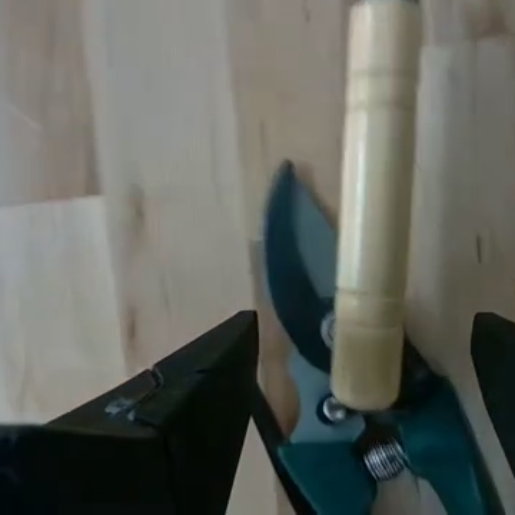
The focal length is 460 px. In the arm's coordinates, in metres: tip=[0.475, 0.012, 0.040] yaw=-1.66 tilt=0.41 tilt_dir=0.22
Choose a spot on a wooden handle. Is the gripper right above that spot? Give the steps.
Wooden handle: pixel (376, 165)
Going straight down, the gripper lands at: (367, 342)
Offset right in the picture ≈ 0.003 m
Offset up in the picture ≈ 0.039 m
Picture right, in the arm's axes = (cos(yaw), sin(yaw)) = (cos(-1.66), sin(-1.66)) = (-0.089, -0.996)
Picture up, in the arm's axes = (-sin(yaw), cos(yaw)) = (0.996, -0.089)
Move = offset right * picture right + offset up * picture up = 0.003 * (-0.089, -0.996) + 0.039 * (0.996, -0.089) = (0.039, -0.006) m
Goal = tip + move = (0.475, 0.012) + (0.039, -0.006) = (0.514, 0.006) m
Distance to move = sqrt(0.039^2 + (-0.006)^2) = 0.039 m
Lined up (within 0.02 m)? 0.039 >= 0.02, so no
